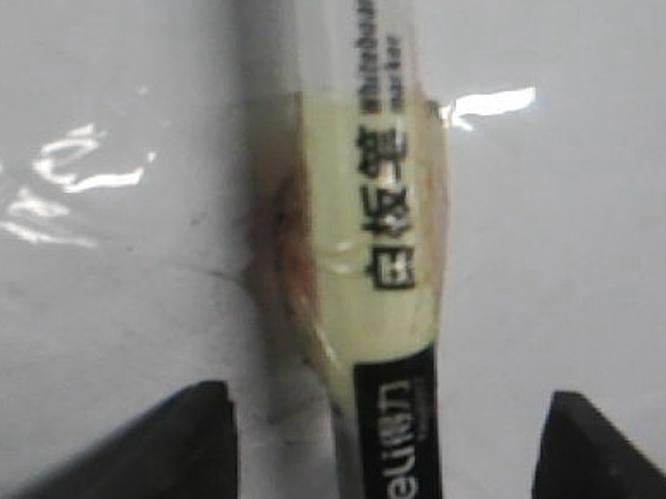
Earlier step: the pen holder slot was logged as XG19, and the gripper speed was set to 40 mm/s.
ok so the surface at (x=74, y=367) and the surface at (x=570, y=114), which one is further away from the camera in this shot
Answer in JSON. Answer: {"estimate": "surface at (x=570, y=114)"}
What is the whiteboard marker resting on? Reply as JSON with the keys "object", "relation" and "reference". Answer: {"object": "whiteboard marker", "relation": "on", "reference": "shiny white surface"}
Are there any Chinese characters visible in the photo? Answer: Yes, there are Chinese characters printed in the photo.
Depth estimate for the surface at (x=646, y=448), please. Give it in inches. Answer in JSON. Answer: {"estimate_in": 8.0}
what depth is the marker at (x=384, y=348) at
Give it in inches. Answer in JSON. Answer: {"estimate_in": 3.8}
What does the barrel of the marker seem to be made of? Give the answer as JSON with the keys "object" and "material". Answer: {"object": "marker barrel", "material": "plastic"}
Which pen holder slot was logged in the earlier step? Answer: Slot XG19
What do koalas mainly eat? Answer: Eucalyptus leaves
